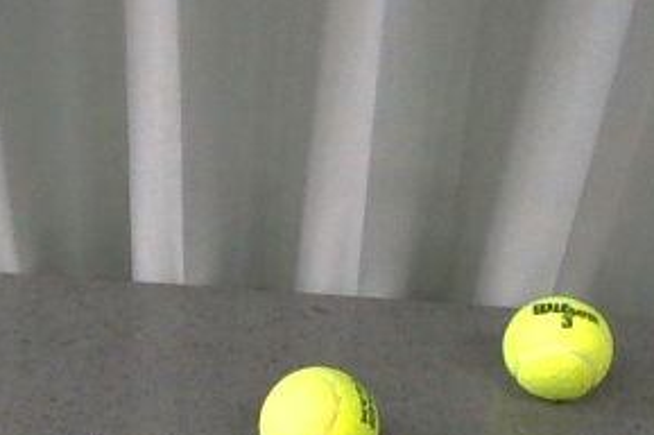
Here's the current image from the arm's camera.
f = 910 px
Query: If the camera stays put, does the yellow ball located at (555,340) need to go right or left to end up horizontally centred?
(1) right
(2) left
Result: (2) left
Query: width of the yellow ball more than 0.1 metres?
(1) No
(2) Yes
Result: (1) No
